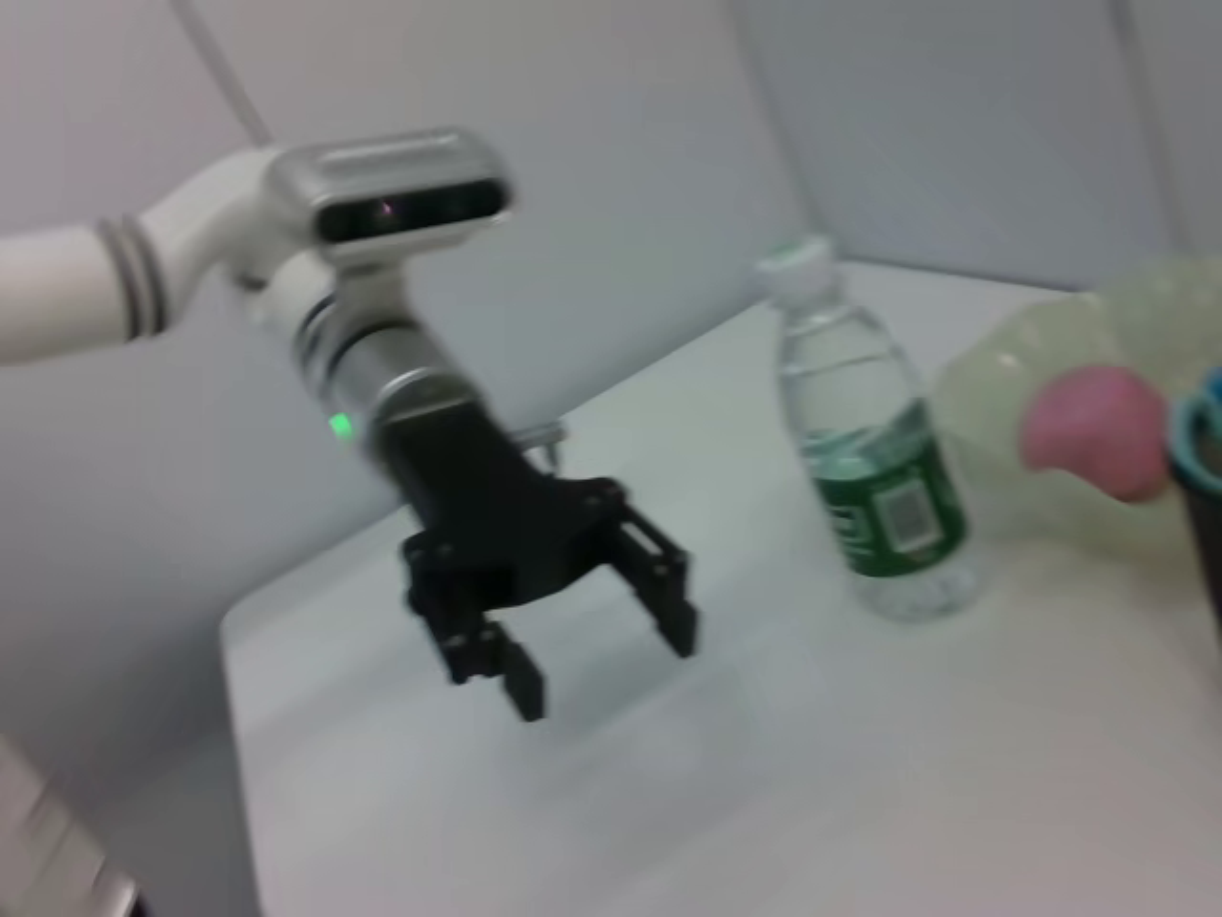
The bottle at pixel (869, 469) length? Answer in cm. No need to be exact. I'd guess 18 cm.
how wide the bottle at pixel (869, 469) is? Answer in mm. Approximately 59 mm.
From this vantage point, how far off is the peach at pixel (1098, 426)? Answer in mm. It's roughly 515 mm from the lens.
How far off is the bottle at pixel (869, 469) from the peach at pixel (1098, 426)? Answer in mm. Best guess: 110 mm.
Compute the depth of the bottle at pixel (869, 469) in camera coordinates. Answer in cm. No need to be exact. It's about 49 cm away.
